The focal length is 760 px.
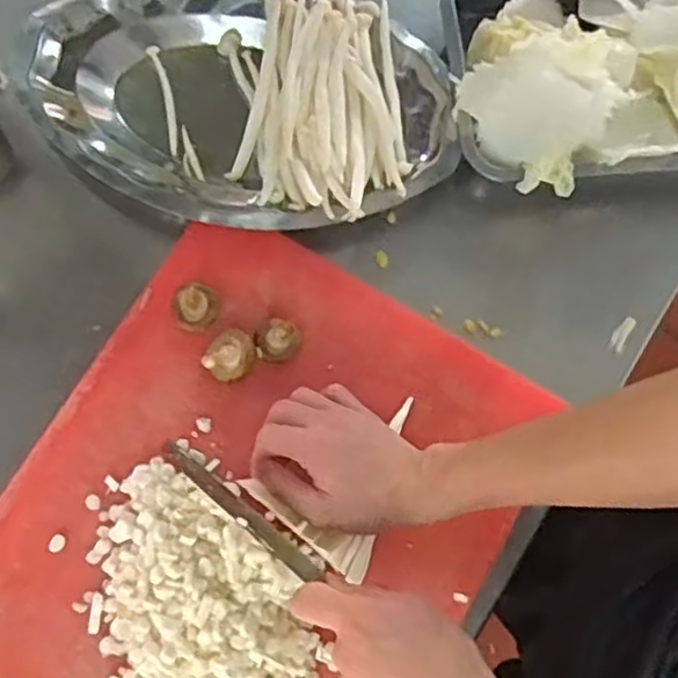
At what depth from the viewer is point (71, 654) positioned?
0.55 metres

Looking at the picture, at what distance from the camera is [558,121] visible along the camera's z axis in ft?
2.10

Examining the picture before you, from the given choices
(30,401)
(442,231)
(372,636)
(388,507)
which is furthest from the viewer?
(442,231)

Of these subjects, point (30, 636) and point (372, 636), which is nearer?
point (372, 636)

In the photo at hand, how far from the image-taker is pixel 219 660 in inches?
20.45

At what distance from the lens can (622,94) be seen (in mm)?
630

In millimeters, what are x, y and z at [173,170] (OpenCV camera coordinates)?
(-145, -146, 663)

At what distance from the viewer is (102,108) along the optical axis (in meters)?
0.66

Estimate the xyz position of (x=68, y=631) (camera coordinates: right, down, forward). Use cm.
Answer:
(-20.2, 21.9, 55.3)

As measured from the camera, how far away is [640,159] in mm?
648

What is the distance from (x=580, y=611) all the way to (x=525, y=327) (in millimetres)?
247

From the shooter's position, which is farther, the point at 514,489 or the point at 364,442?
the point at 364,442

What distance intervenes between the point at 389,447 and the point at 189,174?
0.30m

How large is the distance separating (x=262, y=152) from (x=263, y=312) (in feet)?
0.49

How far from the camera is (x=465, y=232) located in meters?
0.69

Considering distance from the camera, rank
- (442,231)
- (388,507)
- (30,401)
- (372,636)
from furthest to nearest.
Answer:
1. (442,231)
2. (30,401)
3. (388,507)
4. (372,636)

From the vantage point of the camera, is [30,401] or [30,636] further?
[30,401]

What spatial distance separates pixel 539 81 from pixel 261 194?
246 millimetres

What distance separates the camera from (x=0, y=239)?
670 mm

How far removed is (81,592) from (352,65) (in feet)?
1.55

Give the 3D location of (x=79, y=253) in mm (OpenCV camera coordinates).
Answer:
(-229, -75, 663)

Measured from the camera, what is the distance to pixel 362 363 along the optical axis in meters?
0.61

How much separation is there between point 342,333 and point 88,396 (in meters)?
0.21
